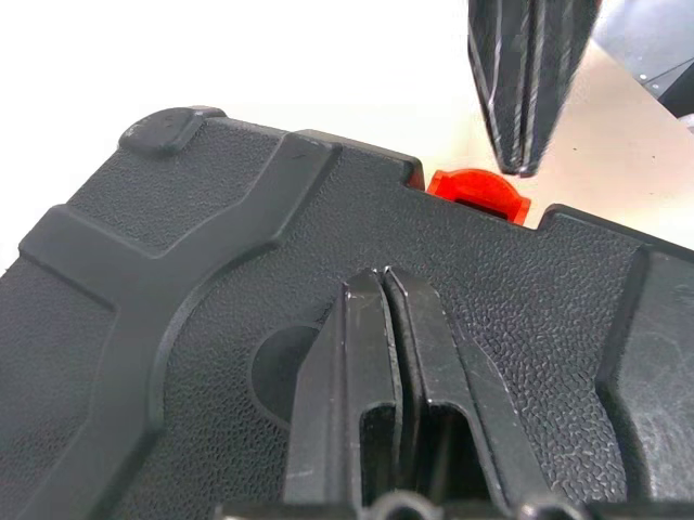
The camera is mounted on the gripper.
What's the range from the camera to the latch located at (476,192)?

Maybe 12.7 cm.

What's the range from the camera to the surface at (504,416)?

Maybe 5.9 cm.

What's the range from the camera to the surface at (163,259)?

Maybe 11.5 cm.

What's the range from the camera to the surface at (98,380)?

Maybe 10.1 cm.

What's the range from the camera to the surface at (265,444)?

Maybe 9.0 cm.

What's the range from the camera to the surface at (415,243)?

Maybe 11.0 cm.

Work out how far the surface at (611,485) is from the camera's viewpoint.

Somewhere near 8.1 cm.

